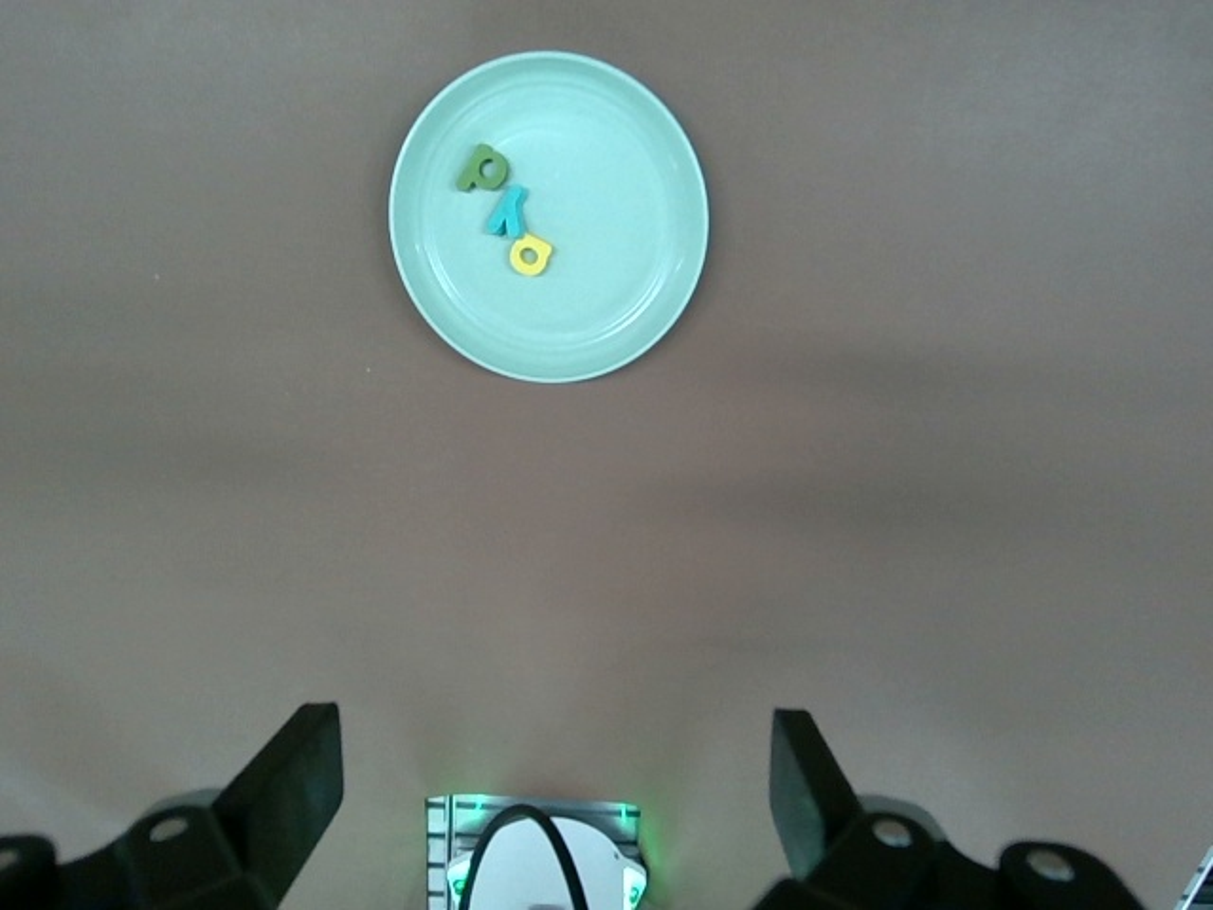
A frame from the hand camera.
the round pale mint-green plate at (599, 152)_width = 19.6 centimetres
